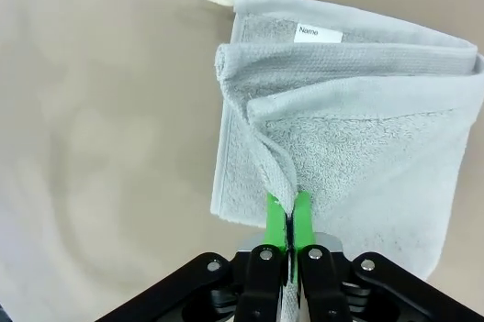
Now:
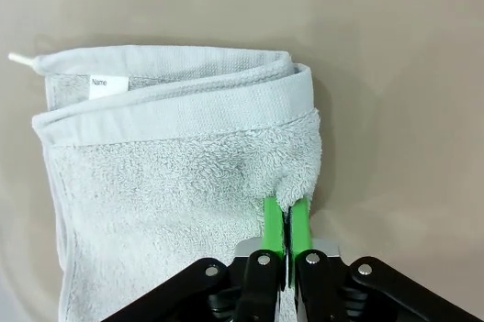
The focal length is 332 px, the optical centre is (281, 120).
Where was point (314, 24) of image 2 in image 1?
[475, 23]
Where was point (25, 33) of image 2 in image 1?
out of view
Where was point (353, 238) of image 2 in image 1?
[471, 159]
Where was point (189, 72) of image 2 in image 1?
[402, 38]
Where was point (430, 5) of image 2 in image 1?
out of view
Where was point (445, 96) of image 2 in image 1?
out of view
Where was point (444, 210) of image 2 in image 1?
out of view
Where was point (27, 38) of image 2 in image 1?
out of view
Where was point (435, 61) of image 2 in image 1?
out of view
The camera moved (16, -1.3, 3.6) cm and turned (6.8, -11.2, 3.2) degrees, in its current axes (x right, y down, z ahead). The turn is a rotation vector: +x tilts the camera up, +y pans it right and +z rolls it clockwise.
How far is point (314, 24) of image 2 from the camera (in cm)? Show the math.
Same point in image 1: (475, 23)
Lens distortion: too large to triangulate
Depth by eye ≈ 14.6 cm
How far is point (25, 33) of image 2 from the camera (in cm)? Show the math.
Same point in image 1: out of view, so can't triangulate
Depth by eye ≈ 19.5 cm
